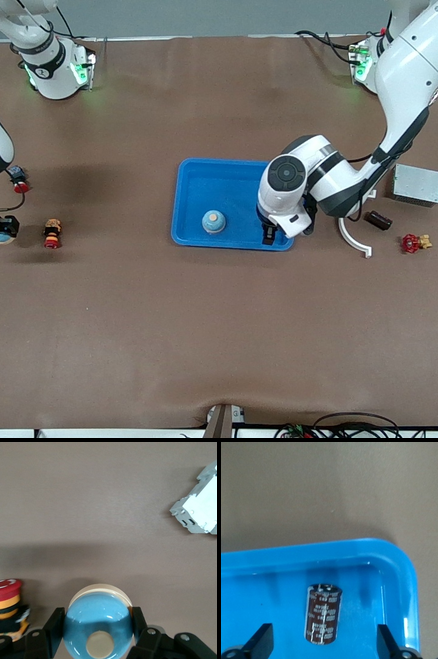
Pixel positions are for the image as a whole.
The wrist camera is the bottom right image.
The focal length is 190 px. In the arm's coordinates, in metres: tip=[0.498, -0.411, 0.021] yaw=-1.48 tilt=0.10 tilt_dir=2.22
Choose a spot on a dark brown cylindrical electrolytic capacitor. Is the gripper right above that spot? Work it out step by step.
Dark brown cylindrical electrolytic capacitor: at (324, 613)
Spot straight below the gripper: (324, 636)
Gap right in the image ≈ 0.001 m
Gap up in the image ≈ 0.022 m
Image right, in the arm's axes = (cos(yaw), sin(yaw)) = (cos(-1.48), sin(-1.48)) = (0.091, -0.996)
Image up, in the arm's axes = (-sin(yaw), cos(yaw)) = (0.996, 0.091)
Move = gap right * image right + gap up * image up = 0.001 * (0.091, -0.996) + 0.022 * (0.996, 0.091) = (0.022, 0.001) m
New position = tip + move = (0.498, -0.411) + (0.022, 0.001) = (0.520, -0.410) m
Distance to move = sqrt(0.022^2 + 0.001^2) = 0.022 m
Lined up (within 0.02 m)? 0.022 >= 0.02, so no
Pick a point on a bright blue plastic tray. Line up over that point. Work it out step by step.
Bright blue plastic tray: at (402, 571)
Spot straight below the gripper: (324, 636)
Gap right in the image ≈ 0.061 m
Gap up in the image ≈ 0.057 m
Image right, in the arm's axes = (cos(yaw), sin(yaw)) = (cos(-1.48), sin(-1.48)) = (0.091, -0.996)
Image up, in the arm's axes = (-sin(yaw), cos(yaw)) = (0.996, 0.091)
Move = gap right * image right + gap up * image up = 0.061 * (0.091, -0.996) + 0.057 * (0.996, 0.091) = (0.062, -0.056) m
New position = tip + move = (0.498, -0.411) + (0.062, -0.056) = (0.560, -0.467) m
Distance to move = sqrt(0.062^2 + (-0.056)^2) = 0.084 m
Lined up to begin with (within 0.02 m)? 0.084 >= 0.02, so no
